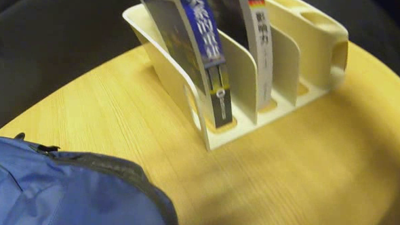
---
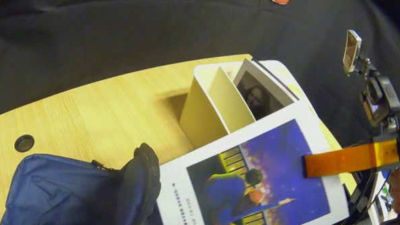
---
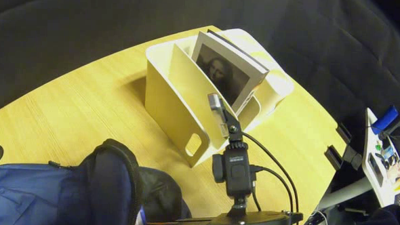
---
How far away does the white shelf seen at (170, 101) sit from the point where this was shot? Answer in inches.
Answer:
17.2 inches, roughly.
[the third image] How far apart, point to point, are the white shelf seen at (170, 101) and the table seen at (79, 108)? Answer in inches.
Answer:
Straight line: 10.3 inches.
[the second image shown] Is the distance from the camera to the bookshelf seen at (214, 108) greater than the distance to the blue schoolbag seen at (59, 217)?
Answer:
yep
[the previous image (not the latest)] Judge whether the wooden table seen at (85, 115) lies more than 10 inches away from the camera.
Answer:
yep
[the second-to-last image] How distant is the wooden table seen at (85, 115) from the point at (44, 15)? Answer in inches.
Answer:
Roughly 12.9 inches in a straight line.
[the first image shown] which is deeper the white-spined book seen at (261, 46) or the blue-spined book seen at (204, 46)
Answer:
It's the white-spined book.
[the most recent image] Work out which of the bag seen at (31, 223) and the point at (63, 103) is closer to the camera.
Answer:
Should be the bag seen at (31, 223).
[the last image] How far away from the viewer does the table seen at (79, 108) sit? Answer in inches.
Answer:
The depth is 20.0 inches.
